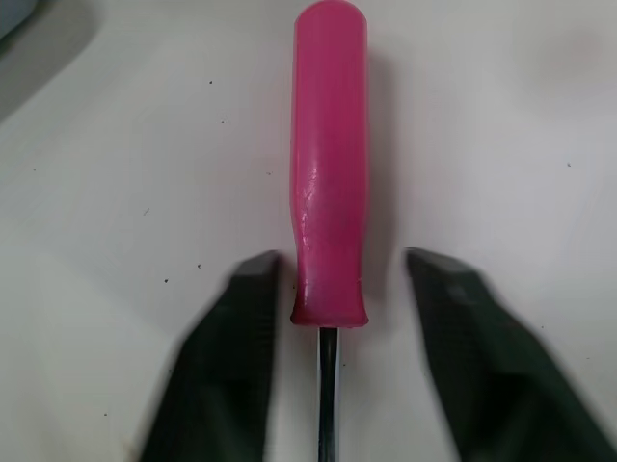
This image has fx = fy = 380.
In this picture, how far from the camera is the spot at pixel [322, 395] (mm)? about 90 mm
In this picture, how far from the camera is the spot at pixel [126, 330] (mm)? about 102 mm
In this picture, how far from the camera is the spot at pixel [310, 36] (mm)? about 92 mm
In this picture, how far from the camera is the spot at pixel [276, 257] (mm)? about 92 mm
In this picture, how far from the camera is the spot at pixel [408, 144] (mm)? about 108 mm
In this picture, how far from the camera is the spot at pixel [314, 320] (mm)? about 86 mm
